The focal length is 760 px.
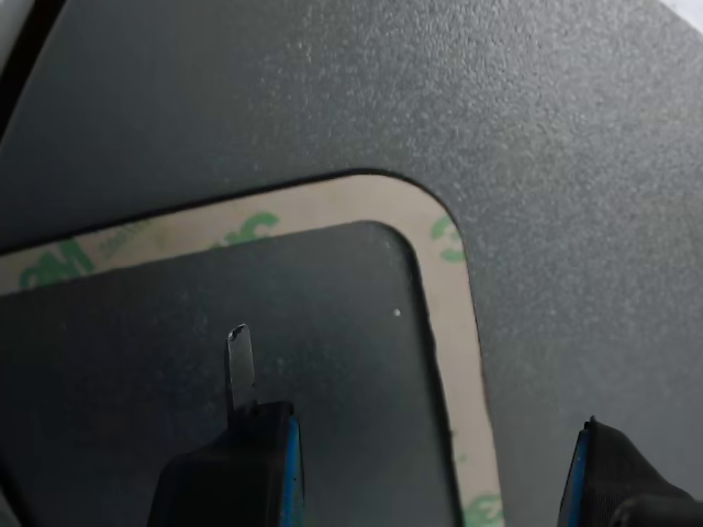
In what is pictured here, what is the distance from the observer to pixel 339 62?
15.8 cm

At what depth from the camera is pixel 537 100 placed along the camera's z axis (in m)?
0.161

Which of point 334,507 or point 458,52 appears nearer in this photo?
point 458,52

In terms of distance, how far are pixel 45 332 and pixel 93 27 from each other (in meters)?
0.080

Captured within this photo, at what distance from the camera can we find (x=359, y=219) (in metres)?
0.170

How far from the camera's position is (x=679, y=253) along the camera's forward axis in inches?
6.88

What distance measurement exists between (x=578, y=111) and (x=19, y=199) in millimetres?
135

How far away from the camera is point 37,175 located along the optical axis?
0.545 feet

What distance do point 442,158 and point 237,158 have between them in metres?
0.046

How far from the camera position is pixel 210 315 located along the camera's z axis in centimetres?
18.2

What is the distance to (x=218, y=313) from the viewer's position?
18.2cm

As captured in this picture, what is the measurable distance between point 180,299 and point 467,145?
7.7cm

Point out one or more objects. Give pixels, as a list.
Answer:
- thin metal blade (238, 356)

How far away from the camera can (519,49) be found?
0.157 meters

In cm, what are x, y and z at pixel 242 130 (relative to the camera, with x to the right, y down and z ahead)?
(-2.7, -3.3, 16.4)

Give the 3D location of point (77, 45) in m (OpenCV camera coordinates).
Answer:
(-0.066, -0.054, 0.154)
